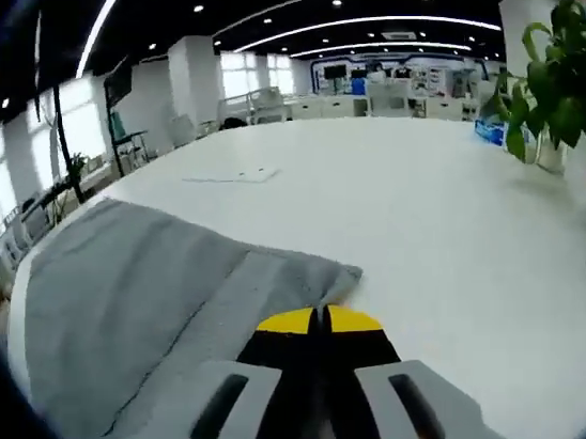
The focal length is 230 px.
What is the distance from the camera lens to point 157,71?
11.926 feet

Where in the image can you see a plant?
(580, 76)

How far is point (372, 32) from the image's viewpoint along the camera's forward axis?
4281mm

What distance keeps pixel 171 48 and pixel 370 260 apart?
5.44m

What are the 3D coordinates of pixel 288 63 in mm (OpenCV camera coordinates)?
(-248, -4678, 5681)

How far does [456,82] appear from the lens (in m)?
1.99

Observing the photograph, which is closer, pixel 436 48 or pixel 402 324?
pixel 402 324

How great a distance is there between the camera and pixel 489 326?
80mm

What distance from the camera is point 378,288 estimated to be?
0.13m

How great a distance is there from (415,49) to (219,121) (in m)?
5.97

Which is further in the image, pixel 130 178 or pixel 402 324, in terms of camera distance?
pixel 130 178

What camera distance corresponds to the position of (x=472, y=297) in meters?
0.10

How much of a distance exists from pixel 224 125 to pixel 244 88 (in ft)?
11.79

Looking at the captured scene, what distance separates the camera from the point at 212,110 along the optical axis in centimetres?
411.4

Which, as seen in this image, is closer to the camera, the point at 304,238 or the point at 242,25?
the point at 304,238

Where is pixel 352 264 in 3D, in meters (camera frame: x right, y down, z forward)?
(0.041, 0.032, 0.153)

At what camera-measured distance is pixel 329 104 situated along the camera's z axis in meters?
2.35

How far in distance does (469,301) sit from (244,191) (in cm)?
28.0
